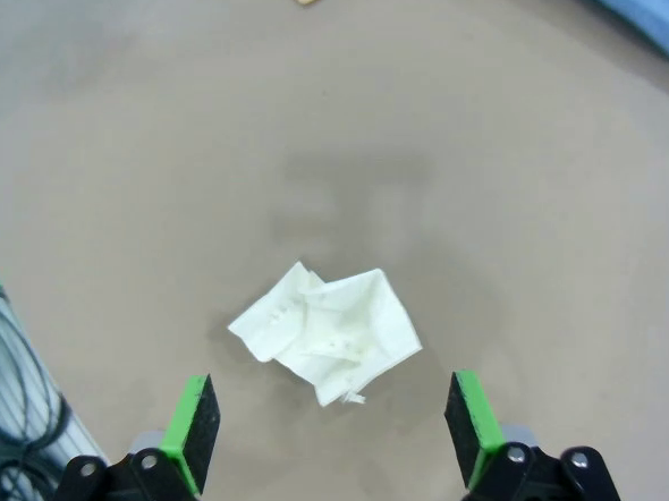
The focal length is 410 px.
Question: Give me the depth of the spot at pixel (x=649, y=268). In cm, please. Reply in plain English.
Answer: The range from the camera to the spot at pixel (x=649, y=268) is 21.3 centimetres.

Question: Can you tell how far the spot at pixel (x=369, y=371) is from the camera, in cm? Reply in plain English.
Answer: The distance from the camera to the spot at pixel (x=369, y=371) is 20.4 centimetres.

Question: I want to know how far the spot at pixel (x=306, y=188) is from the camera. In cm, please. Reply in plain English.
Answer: The spot at pixel (x=306, y=188) sits 22.9 centimetres from the camera.

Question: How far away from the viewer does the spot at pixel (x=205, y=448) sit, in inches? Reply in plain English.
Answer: The camera sees the spot at pixel (x=205, y=448) at a depth of 4.4 inches.

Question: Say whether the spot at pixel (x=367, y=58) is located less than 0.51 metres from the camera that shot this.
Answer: yes

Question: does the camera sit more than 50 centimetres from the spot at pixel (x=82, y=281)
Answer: no

